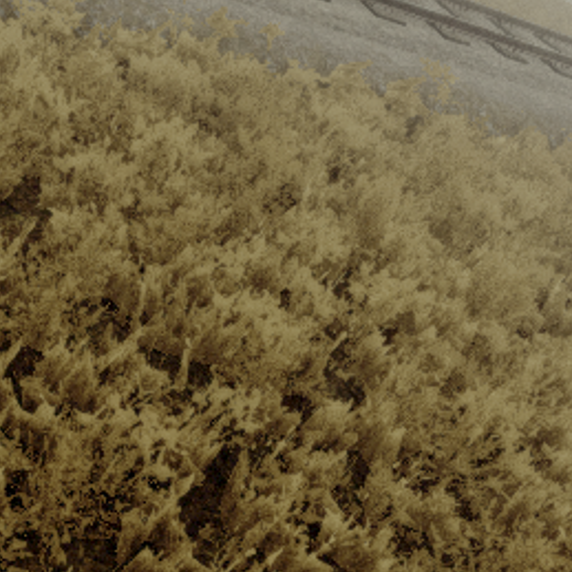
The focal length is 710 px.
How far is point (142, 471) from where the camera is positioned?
10.8 ft

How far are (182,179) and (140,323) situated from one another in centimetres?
120

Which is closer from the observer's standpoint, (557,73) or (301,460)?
(301,460)

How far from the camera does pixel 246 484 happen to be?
12.7 feet

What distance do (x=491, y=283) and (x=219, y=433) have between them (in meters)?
2.87

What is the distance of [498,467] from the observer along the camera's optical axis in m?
4.49

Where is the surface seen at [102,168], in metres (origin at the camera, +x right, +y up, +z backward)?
(-1.27, 0.81, -4.67)

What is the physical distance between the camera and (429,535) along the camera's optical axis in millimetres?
4296

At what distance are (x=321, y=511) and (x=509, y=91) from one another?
8.44 m

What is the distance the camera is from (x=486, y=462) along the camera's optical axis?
16.5ft

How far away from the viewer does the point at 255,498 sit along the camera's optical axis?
150 inches

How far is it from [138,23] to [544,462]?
5.27m

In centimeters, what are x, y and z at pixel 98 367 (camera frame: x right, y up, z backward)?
(-100, -41, -368)

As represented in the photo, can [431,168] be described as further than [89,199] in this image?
Yes

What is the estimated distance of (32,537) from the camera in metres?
3.15

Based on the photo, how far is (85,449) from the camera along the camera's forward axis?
10.5ft

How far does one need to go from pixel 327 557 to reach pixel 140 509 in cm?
109

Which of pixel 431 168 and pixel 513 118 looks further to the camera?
pixel 513 118

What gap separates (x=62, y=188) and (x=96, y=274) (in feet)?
3.62

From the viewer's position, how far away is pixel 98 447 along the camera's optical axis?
3465mm

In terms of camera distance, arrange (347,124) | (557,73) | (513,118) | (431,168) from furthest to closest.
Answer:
1. (557,73)
2. (513,118)
3. (431,168)
4. (347,124)

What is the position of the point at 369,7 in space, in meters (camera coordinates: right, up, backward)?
(1.19, 4.08, -10.07)

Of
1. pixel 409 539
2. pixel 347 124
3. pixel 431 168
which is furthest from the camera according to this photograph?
pixel 431 168
